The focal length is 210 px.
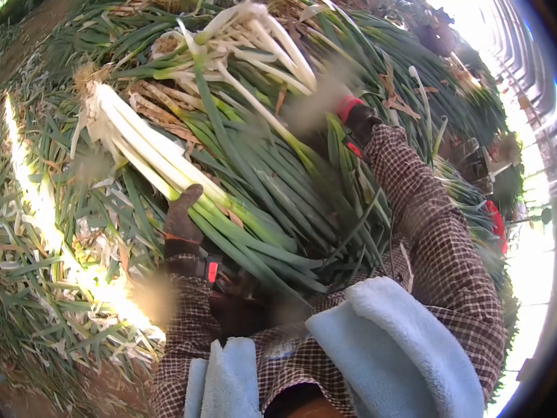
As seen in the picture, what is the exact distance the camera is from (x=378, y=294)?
186 millimetres

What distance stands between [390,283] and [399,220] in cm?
15.1

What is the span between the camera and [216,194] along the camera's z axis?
37.3 cm

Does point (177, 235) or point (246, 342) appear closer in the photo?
point (246, 342)

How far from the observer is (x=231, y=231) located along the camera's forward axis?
0.388 metres

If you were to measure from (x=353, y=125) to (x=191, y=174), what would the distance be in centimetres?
30.4

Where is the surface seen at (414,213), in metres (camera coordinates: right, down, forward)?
(0.194, 0.008, 0.260)

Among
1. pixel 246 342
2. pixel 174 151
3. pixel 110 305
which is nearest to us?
pixel 246 342

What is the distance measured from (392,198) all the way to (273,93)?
369 mm

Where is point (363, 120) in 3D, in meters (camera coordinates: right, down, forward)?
(0.156, -0.155, 0.338)

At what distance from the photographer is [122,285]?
0.540 m

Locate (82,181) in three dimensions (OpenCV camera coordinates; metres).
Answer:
(-0.687, -0.092, 0.515)

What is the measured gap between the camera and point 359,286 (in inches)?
8.24

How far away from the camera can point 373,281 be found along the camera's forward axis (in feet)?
0.689

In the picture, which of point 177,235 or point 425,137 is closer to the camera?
point 177,235

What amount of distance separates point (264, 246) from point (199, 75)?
41.2 centimetres

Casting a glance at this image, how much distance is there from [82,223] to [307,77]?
79.9 cm

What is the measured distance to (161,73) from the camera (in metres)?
0.430

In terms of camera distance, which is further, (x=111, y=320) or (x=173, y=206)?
(x=111, y=320)

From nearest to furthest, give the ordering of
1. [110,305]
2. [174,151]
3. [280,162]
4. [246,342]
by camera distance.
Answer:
1. [246,342]
2. [174,151]
3. [280,162]
4. [110,305]

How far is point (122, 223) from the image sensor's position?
528 millimetres

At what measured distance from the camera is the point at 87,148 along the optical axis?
1.703ft

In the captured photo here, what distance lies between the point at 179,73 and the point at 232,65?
0.142 m
